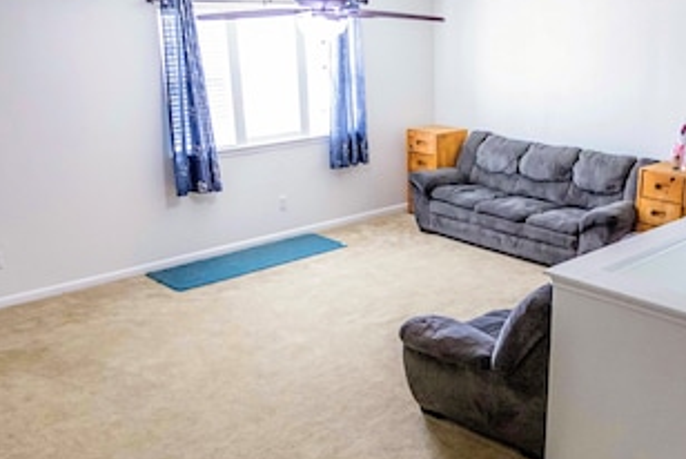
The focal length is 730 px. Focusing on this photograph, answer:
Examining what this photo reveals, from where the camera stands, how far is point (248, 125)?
666 cm

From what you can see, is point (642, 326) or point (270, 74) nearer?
point (642, 326)

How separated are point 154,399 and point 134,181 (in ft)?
7.73

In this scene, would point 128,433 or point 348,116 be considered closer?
point 128,433

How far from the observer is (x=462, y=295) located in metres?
5.39

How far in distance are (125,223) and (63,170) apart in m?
0.60

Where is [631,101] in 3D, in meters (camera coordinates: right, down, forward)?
(2.48, -1.11, 6.04)

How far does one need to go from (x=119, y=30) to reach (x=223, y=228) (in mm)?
1712

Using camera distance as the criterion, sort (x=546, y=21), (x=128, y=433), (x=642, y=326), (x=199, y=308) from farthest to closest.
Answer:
(x=546, y=21)
(x=199, y=308)
(x=128, y=433)
(x=642, y=326)

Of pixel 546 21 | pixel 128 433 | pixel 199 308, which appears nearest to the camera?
pixel 128 433

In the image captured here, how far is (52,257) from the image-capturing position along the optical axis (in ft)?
19.0

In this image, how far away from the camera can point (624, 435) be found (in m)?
2.68

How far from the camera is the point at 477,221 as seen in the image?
6.43 meters

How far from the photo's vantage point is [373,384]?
4140 mm

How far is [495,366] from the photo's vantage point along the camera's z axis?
3162 mm

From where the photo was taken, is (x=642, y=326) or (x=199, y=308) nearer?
(x=642, y=326)

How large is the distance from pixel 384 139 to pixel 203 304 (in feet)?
9.42

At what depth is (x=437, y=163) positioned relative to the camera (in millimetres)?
7306

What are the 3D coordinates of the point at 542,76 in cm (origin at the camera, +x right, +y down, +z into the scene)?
(188, -143, 676)

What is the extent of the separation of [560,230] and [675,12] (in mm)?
1971

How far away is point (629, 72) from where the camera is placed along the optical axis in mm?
6023

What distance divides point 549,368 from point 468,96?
494 cm

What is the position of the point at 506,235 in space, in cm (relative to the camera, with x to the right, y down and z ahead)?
(142, 5, 618)
